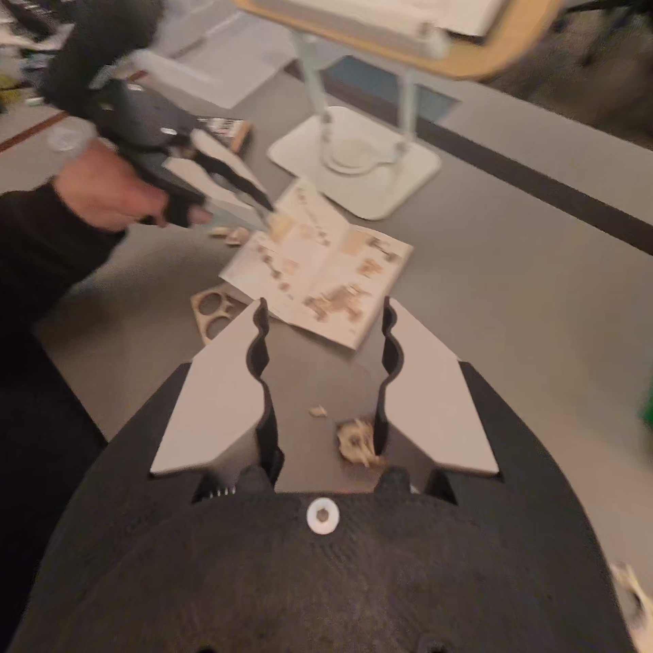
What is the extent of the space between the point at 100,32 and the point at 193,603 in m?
0.290

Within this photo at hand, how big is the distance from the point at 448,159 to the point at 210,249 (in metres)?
0.373

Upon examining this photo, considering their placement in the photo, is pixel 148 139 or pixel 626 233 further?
pixel 626 233

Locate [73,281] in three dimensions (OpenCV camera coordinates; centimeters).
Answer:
(-27.3, -4.9, 29.6)

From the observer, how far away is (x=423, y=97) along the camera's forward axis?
0.473m

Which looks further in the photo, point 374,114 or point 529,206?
point 374,114

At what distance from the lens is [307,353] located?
305mm

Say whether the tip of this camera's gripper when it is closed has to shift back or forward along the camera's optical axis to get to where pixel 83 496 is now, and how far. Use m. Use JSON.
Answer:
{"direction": "back", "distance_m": 0.097}

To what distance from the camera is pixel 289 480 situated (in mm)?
257

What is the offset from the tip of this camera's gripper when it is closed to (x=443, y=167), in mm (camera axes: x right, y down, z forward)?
(173, -221, 253)

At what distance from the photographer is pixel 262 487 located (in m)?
0.057

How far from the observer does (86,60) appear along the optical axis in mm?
187

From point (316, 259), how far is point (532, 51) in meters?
2.456

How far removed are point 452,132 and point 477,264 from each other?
252 mm

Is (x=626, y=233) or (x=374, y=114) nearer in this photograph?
(x=626, y=233)

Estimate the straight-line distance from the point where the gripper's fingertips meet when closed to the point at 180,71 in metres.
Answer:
0.567

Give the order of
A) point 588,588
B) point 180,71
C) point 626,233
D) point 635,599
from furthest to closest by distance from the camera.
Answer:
1. point 180,71
2. point 626,233
3. point 635,599
4. point 588,588

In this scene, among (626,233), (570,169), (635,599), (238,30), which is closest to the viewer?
(635,599)

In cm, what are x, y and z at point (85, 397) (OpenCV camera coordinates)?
(-26.1, 7.6, 29.6)

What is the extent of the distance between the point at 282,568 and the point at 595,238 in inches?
18.93

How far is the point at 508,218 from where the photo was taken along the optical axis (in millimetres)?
363

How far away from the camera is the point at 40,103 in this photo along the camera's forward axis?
1.673ft

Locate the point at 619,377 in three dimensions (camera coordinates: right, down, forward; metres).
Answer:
(0.297, 0.052, 0.278)

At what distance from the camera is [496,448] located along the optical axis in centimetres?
6.5

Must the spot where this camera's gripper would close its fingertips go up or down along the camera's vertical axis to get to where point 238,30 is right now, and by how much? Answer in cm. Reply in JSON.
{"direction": "up", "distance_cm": 57.3}

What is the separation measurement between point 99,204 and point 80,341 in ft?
0.553

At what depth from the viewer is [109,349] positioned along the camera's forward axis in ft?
1.040
